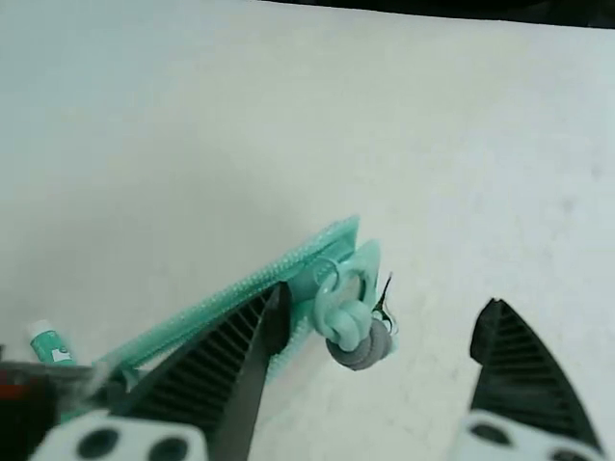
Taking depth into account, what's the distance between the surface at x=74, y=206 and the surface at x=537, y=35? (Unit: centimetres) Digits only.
38
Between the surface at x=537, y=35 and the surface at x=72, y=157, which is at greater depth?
surface at x=72, y=157
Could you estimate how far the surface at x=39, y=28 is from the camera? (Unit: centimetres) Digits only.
40
